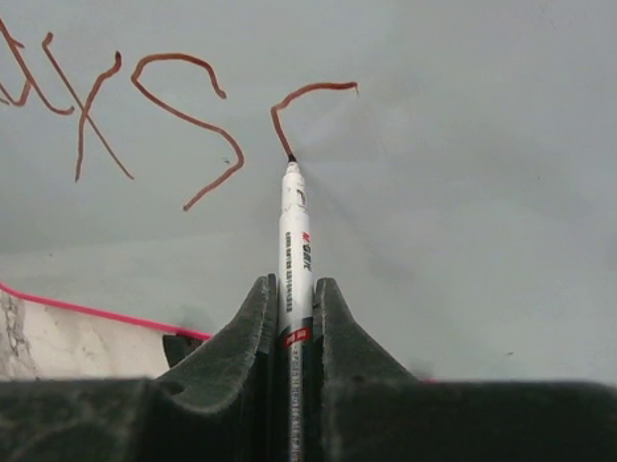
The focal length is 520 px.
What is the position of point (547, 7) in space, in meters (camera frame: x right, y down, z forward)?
(0.062, -0.058, 0.130)

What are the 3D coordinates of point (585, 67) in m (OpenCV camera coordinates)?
(0.075, -0.044, 0.137)

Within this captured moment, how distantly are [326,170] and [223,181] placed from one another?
4.7cm

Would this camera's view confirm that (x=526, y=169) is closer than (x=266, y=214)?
Yes

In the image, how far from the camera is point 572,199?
165mm

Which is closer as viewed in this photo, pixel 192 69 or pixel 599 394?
pixel 599 394

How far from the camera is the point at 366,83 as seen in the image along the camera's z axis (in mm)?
160

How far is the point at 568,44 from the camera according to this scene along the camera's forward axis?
0.440 ft

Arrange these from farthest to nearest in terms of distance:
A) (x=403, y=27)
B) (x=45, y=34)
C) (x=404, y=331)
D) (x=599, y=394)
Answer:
1. (x=404, y=331)
2. (x=45, y=34)
3. (x=403, y=27)
4. (x=599, y=394)

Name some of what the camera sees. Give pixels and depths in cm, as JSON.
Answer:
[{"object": "marker", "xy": [292, 226], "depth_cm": 16.0}]

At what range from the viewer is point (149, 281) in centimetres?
28.8

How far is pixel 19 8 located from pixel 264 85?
3.67 inches

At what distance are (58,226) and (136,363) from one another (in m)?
0.107

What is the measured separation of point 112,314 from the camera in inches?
13.01

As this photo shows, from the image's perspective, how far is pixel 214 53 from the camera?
0.556 feet

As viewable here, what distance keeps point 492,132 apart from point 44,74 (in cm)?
16.8

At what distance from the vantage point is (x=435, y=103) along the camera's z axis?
157 mm

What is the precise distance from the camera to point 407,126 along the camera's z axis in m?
0.166
